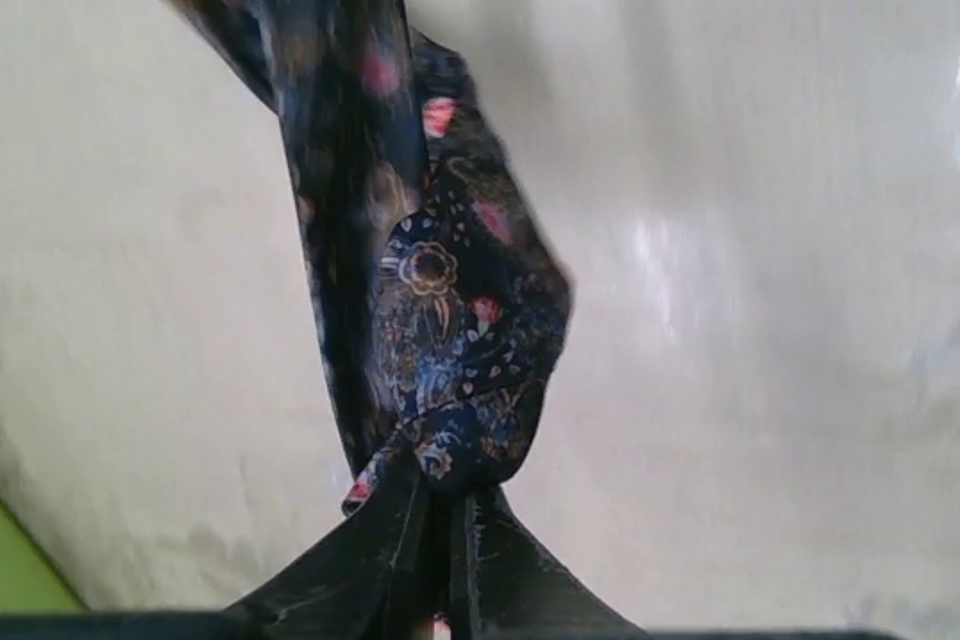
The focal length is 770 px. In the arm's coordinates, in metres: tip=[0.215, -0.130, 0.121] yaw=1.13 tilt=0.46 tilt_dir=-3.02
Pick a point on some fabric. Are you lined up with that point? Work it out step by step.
Fabric: pixel (438, 283)
Where the gripper would land: (557, 259)
Gap right in the picture ≈ 0.000 m
Gap up in the picture ≈ 0.038 m (measured parallel to the ground, though from here the point appears below the landing spot)
Picture right, in the arm's axes = (cos(yaw), sin(yaw)) = (cos(1.13), sin(1.13)) = (0.427, 0.904)
Picture up, in the arm's axes = (-sin(yaw), cos(yaw)) = (-0.904, 0.427)
Move = gap right · picture right + gap up · picture up = 0.000 · (0.427, 0.904) + 0.038 · (-0.904, 0.427) = (-0.034, 0.016) m
Goal = tip + move = (0.215, -0.130) + (-0.034, 0.016) = (0.181, -0.114) m
Distance to move = √((-0.034)² + 0.016²) = 0.038 m
Lined up (within 0.02 m)? 0.038 ≥ 0.02, so no
